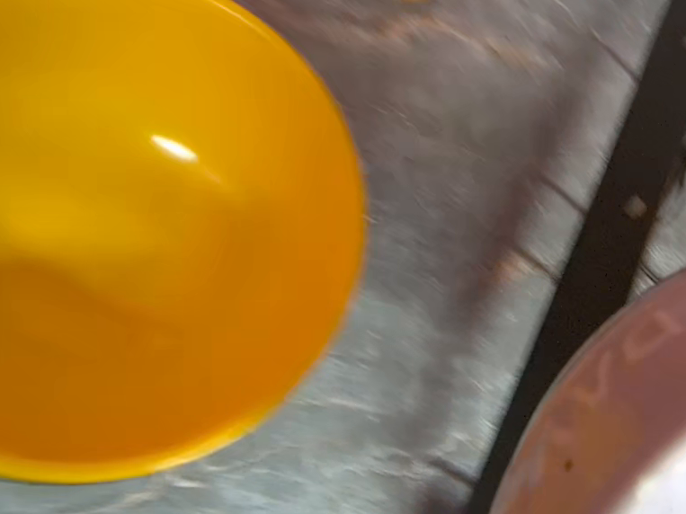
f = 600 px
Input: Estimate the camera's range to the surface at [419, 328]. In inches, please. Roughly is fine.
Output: Around 10 inches.
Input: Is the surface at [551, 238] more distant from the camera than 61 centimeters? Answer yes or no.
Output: No.
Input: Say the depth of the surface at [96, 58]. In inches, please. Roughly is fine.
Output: Around 7 inches.
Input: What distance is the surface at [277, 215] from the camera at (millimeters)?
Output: Around 191 millimeters.
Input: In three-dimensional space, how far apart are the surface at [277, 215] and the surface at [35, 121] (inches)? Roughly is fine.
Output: Around 3 inches.
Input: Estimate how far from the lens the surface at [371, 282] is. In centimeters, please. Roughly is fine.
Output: Around 25 centimeters.
